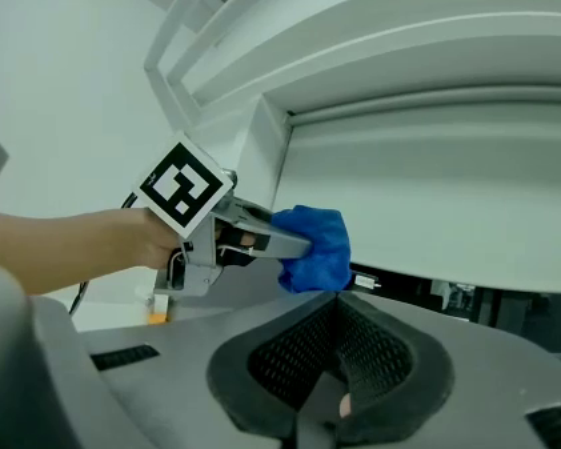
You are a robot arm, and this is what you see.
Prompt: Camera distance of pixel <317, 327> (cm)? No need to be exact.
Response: 10 centimetres

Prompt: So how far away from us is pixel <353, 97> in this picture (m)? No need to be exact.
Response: 0.66 metres

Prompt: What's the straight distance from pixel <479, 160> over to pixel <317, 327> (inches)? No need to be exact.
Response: 25 inches

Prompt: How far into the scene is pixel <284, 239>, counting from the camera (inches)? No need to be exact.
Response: 9 inches

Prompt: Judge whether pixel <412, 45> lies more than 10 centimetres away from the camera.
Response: yes

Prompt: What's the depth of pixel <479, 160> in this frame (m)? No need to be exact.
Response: 0.36 metres

